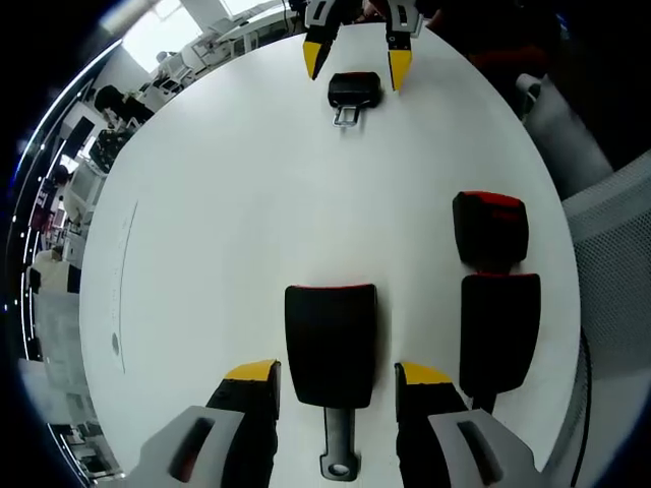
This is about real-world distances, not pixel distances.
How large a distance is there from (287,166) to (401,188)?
0.100m

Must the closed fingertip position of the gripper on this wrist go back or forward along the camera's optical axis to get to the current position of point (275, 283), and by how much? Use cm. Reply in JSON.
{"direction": "forward", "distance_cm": 3.8}

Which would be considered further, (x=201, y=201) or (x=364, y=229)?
(x=201, y=201)

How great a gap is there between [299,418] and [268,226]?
15.2 cm

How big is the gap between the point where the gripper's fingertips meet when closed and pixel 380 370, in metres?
0.030

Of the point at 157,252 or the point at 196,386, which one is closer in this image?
the point at 196,386

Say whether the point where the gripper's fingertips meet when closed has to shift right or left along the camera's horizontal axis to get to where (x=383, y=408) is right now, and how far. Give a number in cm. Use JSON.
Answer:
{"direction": "right", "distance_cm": 2.9}

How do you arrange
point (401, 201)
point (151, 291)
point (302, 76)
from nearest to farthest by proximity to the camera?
point (401, 201), point (151, 291), point (302, 76)

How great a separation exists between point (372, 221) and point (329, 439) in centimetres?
15.7

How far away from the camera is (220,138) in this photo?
0.216m

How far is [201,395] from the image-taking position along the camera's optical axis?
14.7 cm

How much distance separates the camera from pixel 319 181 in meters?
0.164

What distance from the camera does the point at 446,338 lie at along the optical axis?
0.120m

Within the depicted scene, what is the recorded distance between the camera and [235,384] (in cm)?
7.3

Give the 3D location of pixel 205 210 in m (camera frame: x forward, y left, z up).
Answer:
(0.189, 0.132, 0.050)

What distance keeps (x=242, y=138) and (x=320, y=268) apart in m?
0.183

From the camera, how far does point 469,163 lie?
0.463 ft

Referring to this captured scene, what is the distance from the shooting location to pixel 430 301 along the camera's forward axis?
5.02 inches

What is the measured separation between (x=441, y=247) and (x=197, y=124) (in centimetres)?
38.6

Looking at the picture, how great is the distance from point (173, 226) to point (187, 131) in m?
0.197

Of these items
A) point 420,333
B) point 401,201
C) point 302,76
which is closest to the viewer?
point 420,333

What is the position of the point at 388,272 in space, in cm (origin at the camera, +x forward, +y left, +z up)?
(13.8, -3.4, -0.9)

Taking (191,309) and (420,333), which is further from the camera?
(191,309)

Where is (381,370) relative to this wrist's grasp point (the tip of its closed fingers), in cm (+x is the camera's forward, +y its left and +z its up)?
(0.8, -2.7, -1.3)

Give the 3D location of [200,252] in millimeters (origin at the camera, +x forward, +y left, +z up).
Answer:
(178, 128, 7)

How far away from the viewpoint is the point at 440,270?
5.12 inches

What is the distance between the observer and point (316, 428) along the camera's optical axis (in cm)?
12.2
